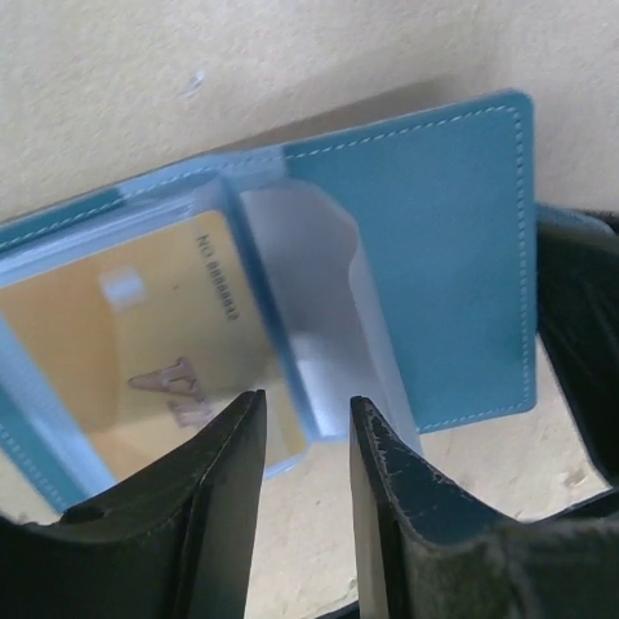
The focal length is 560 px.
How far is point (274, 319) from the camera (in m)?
0.151
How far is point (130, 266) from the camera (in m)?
0.128
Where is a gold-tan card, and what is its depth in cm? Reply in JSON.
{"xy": [136, 323], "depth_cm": 13.5}
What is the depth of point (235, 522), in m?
0.098
